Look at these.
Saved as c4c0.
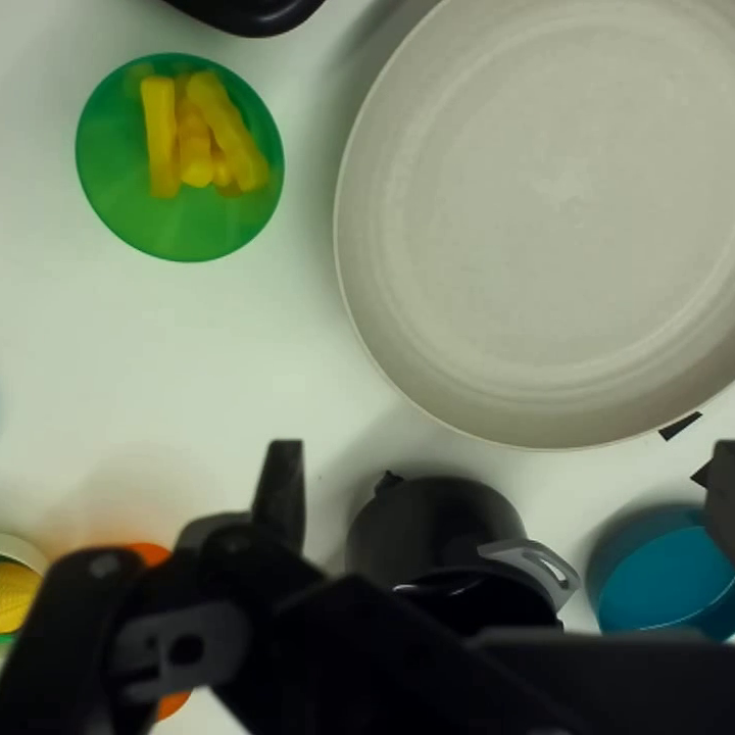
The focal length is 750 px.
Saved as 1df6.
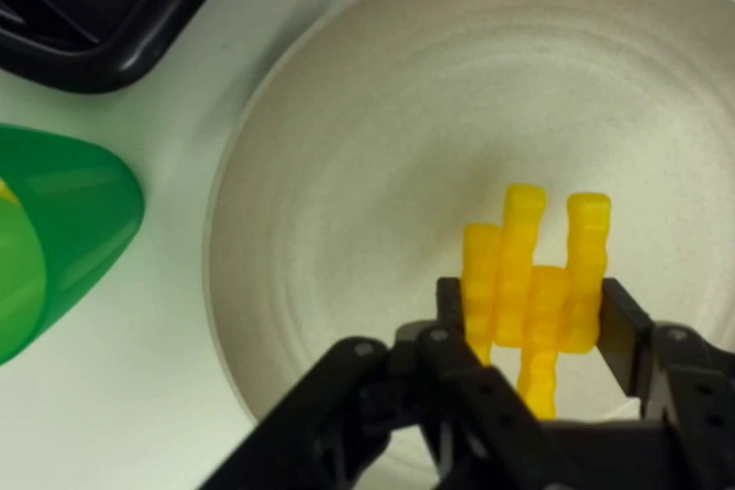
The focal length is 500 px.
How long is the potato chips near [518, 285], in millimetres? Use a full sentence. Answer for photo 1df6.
The estimated length of the potato chips near [518, 285] is 52 millimetres.
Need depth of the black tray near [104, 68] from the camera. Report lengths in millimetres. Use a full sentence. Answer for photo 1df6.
The estimated depth of the black tray near [104, 68] from the camera is 176 millimetres.
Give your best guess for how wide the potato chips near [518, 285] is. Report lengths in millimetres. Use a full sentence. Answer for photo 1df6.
To fit around the potato chips near [518, 285], the fingers should spread 11 millimetres.
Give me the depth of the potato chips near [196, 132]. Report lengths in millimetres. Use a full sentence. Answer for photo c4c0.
The camera is separated from the potato chips near [196, 132] by 310 millimetres.
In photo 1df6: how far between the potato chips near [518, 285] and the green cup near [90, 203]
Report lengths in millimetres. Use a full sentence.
The distance of the potato chips near [518, 285] from the green cup near [90, 203] is about 143 millimetres.
